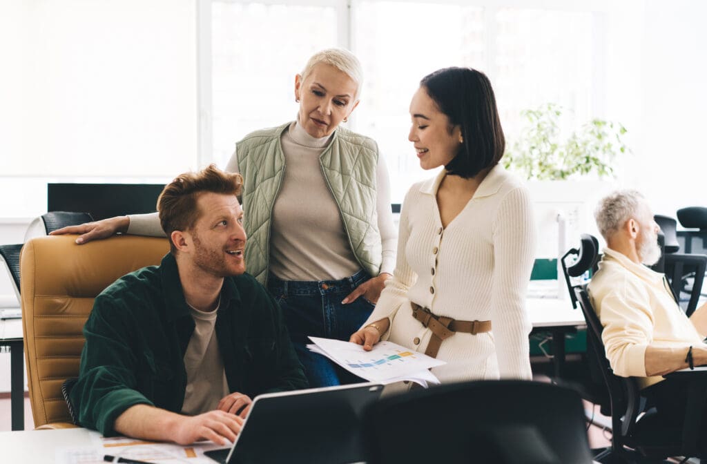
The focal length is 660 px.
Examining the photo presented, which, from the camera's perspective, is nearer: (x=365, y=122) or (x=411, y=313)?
(x=411, y=313)

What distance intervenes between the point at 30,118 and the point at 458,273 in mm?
3600

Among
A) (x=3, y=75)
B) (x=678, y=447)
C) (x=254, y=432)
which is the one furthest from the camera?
(x=3, y=75)

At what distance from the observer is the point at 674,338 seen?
2.32 meters

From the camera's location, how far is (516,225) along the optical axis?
141 centimetres

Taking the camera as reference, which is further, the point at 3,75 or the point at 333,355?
the point at 3,75

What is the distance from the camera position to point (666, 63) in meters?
5.07

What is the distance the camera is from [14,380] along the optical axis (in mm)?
2586

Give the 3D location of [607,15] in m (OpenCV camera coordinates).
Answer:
(2.06, -1.76, 5.34)

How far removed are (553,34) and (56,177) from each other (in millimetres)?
3912

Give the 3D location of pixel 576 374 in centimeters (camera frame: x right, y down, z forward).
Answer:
(148, 95, 436)

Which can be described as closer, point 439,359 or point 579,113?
point 439,359

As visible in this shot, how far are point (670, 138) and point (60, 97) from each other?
14.5ft

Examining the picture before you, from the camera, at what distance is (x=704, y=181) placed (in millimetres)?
4891

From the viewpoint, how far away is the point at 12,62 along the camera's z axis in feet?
13.5

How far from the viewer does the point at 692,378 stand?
83.2 inches

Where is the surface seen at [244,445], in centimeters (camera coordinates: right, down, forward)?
(-17, 34, 104)

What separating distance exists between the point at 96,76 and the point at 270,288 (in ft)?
9.75

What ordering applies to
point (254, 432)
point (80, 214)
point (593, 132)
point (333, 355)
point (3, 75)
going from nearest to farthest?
point (254, 432) → point (333, 355) → point (80, 214) → point (3, 75) → point (593, 132)

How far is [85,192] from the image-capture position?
3018 mm

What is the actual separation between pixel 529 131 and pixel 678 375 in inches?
116

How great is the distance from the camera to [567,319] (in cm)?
280

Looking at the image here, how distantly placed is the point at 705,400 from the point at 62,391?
1946mm
